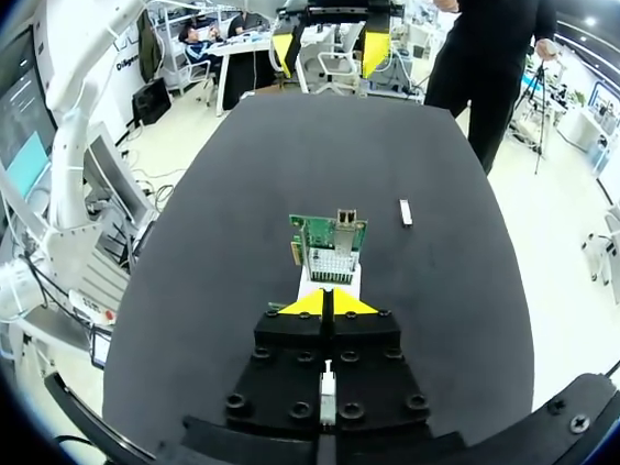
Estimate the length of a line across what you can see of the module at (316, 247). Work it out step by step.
Actual size ≈ 6.8 cm
Endpoints: (291, 247), (361, 247)
Size in the image = 361 − 291 = 70 px
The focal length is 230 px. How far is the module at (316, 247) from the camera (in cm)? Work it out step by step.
Distance = focal length × actual size / size in the image = 230 × 6.8 / 70 = 22.3 cm
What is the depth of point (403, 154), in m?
0.48
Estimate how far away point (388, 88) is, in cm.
228.8
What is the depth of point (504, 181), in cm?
160.4
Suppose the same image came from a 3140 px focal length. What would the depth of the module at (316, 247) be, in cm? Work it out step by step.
Distance = focal length × actual size / size in the image = 3140 × 6.8 / 70 = 305.0 cm
